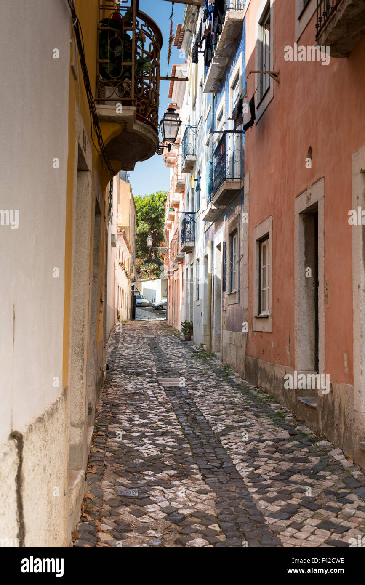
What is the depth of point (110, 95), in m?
5.742
